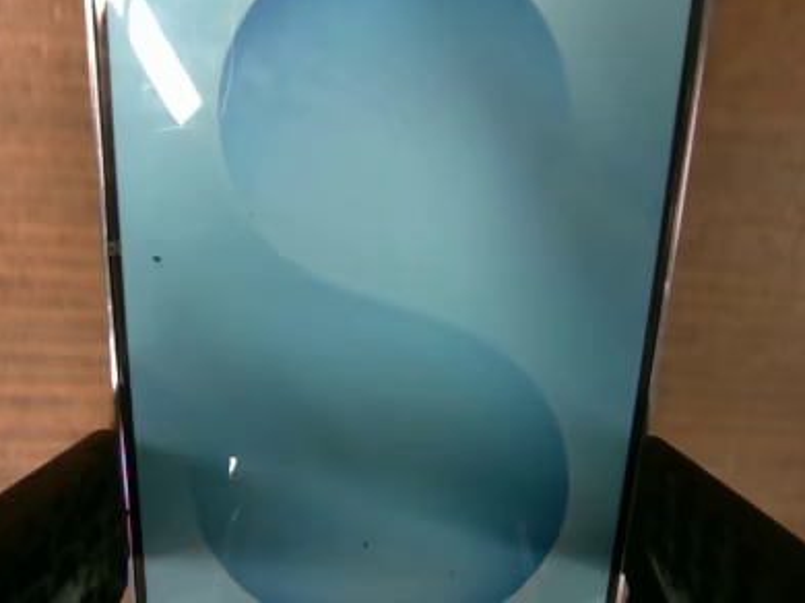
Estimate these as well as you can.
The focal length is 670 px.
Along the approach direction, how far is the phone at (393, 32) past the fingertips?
About 0.007 m.

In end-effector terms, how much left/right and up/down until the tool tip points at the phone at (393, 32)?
Go 0.003 m right and 0.059 m up.

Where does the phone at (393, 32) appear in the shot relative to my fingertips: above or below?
The phone at (393, 32) appears above the fingertips in the shot.

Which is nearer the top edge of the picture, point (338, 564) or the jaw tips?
The jaw tips are nearer the top of the picture than point (338, 564).

